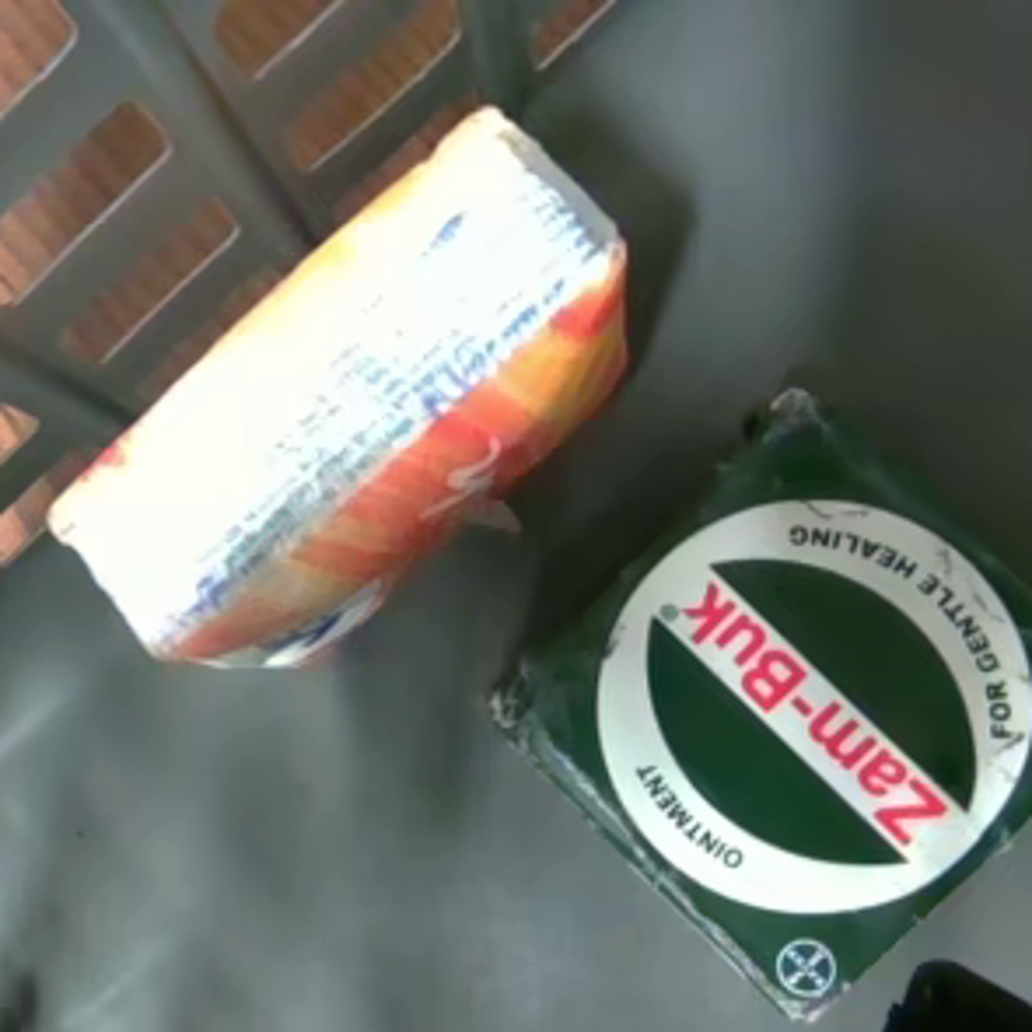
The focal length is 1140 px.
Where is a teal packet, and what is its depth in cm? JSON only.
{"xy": [820, 701], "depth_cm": 15.2}
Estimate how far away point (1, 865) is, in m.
0.196
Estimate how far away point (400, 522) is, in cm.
13.9
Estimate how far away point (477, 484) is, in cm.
14.2
